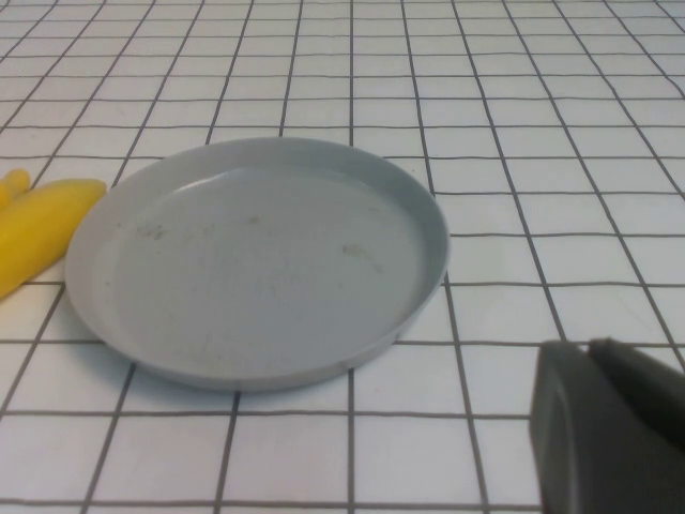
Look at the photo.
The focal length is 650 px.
**Question:** Pixel (233, 311) or pixel (496, 146): which one is nearer the camera?
**Answer:** pixel (233, 311)

**Question:** Does pixel (569, 265) or pixel (396, 404) sit farther from the camera?
**Answer:** pixel (569, 265)

**Question:** From the camera, how far is pixel (107, 88), in mm? Roughly is fine.
**Answer:** 527 mm

**Question:** how far away is pixel (107, 88) from pixel (396, 404)
In mm, please. Roughly is fine.
**Answer:** 381 mm

**Question:** is pixel (184, 426) behind pixel (671, 428) depth-wise
Write 1 for yes and 0 for no.
**Answer:** 1

